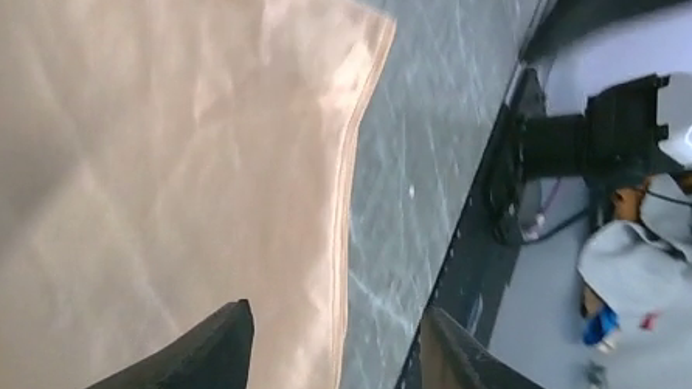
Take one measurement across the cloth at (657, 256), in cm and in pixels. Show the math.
Real size ≈ 13.2 cm
Edge pixels: (624, 222), (684, 285)
Size in the image = √((684 − 624)² + (285 − 222)²) = 87 px
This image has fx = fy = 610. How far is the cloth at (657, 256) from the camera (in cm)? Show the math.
Distance from the camera = focal length × real size ÷ size in the image = 610 × 13.2 ÷ 87 = 92.6 cm
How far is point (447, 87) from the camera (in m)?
0.479
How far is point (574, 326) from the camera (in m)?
0.847
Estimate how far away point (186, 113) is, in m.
0.256
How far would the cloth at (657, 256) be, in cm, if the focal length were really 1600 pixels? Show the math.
Distance from the camera = focal length × real size ÷ size in the image = 1600 × 13.2 ÷ 87 = 242.8 cm
